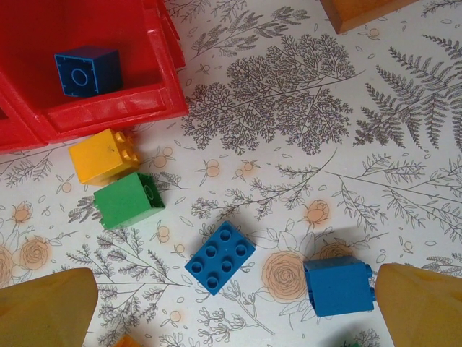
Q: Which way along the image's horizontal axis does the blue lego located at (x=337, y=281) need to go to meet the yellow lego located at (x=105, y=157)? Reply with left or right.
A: Left.
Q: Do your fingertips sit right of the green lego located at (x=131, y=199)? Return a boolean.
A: True
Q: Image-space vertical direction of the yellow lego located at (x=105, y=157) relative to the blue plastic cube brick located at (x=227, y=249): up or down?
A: Up.
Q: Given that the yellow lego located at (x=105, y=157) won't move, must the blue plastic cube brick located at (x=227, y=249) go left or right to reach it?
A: Left.
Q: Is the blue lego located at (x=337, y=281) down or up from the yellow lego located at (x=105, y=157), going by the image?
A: Down.
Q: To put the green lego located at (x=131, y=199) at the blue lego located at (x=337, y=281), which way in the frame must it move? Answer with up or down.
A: Down.
